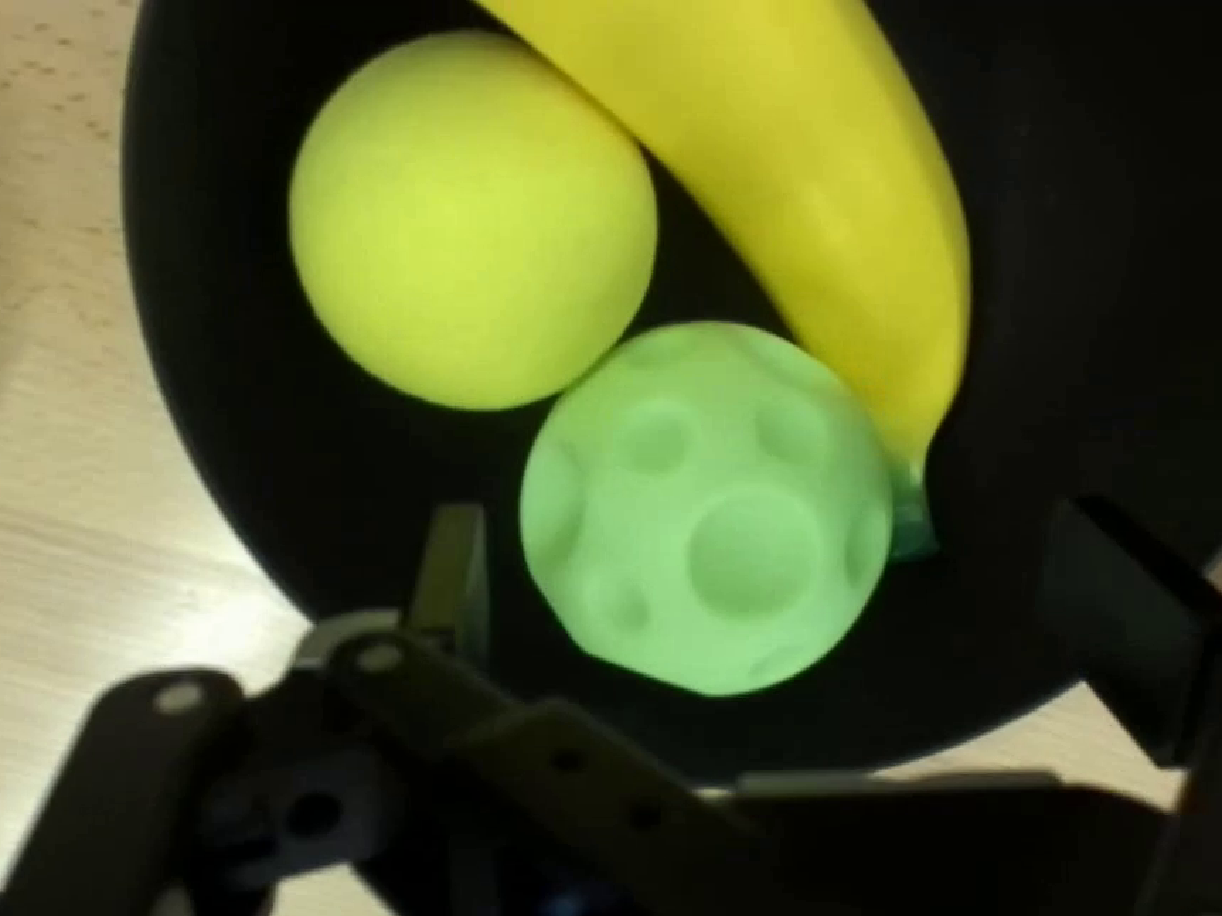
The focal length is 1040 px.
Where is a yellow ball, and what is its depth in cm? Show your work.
Location: (470, 218)
Edge pixels: (353, 360), (579, 92)
Apparent size = √((579 - 353)² + (360 - 92)²) = 351 px
True size ≈ 5.1 cm
Depth = focal length × true size / apparent size = 1040 × 5.1 / 351 = 15.1 cm
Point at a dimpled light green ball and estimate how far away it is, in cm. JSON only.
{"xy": [704, 496], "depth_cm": 15.3}
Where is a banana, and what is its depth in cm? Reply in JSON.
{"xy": [826, 183], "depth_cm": 15.5}
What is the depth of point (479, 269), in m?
0.144
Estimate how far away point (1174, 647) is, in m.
0.124
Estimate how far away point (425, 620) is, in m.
0.121
